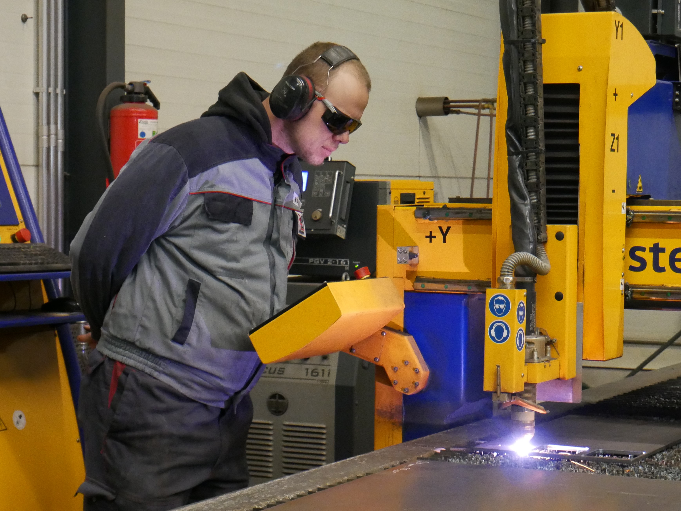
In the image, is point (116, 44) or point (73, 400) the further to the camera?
point (116, 44)

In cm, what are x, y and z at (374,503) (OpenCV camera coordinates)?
(6, 47, 154)

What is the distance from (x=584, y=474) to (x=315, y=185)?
1.61 m

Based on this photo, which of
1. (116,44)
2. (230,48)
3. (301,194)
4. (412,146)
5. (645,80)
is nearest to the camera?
(645,80)

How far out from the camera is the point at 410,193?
11.8ft

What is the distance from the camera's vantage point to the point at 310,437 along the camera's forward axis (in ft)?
9.50

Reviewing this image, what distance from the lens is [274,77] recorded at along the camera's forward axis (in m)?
5.49

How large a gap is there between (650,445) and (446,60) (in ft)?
17.4

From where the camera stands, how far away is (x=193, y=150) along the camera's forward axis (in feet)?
5.96

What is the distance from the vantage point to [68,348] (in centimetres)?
318

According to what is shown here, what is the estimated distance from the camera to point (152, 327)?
5.98ft

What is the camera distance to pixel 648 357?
20.2 ft

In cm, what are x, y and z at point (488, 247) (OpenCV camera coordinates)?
(46, -3, 256)

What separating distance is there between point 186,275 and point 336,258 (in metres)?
1.26

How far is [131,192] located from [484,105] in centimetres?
510

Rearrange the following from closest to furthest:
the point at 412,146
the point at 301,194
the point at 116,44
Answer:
1. the point at 301,194
2. the point at 116,44
3. the point at 412,146

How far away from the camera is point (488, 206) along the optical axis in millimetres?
2557

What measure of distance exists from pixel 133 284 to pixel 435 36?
5.51 meters

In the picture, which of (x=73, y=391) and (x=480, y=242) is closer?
(x=480, y=242)

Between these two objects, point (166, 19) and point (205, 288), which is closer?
point (205, 288)

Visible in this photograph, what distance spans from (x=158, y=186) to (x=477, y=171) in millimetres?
5949

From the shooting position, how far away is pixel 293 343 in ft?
5.91

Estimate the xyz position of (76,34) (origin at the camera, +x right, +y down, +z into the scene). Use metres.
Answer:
(-1.34, -1.12, 4.15)
